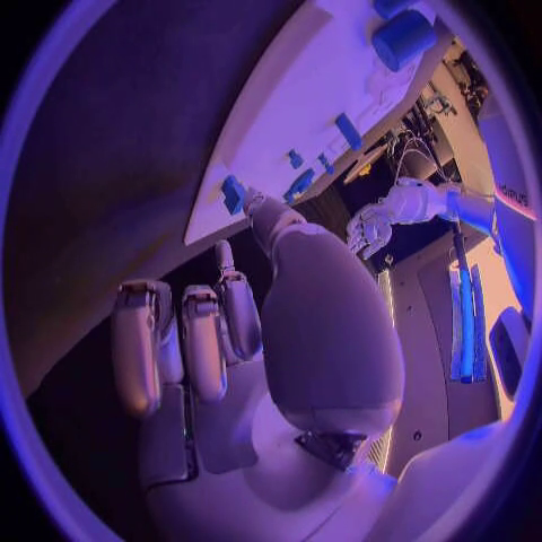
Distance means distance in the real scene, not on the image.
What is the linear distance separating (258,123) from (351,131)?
4.77 inches

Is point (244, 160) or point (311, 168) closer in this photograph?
point (244, 160)

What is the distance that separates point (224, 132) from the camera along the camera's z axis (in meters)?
0.092

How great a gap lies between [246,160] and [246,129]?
1.00 inches

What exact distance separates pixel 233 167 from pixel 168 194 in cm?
5.7

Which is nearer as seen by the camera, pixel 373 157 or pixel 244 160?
pixel 244 160

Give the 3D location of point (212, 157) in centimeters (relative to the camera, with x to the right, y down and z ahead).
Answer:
(-4.4, -7.3, 10.6)

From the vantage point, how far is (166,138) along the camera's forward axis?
0.221 feet

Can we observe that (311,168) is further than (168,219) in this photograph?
Yes

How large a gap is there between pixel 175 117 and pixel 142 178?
1.56 inches

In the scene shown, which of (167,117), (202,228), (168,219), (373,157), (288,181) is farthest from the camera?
(373,157)

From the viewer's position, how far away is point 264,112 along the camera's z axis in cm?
7.7

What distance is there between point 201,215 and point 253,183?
0.074 m

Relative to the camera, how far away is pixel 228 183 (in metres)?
0.136

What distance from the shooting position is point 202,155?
0.329 feet

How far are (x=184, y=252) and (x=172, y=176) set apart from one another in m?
0.135

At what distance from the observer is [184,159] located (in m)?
0.091

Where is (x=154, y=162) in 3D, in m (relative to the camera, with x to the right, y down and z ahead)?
(-0.073, -0.056, 0.073)

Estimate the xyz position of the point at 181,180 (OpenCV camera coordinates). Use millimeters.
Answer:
(-69, -59, 104)

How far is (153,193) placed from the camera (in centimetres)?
9.1

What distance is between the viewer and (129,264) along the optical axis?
0.125 meters

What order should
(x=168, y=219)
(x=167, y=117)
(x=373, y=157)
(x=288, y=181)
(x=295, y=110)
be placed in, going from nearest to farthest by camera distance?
(x=167, y=117) → (x=295, y=110) → (x=168, y=219) → (x=288, y=181) → (x=373, y=157)

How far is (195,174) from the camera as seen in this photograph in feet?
0.365
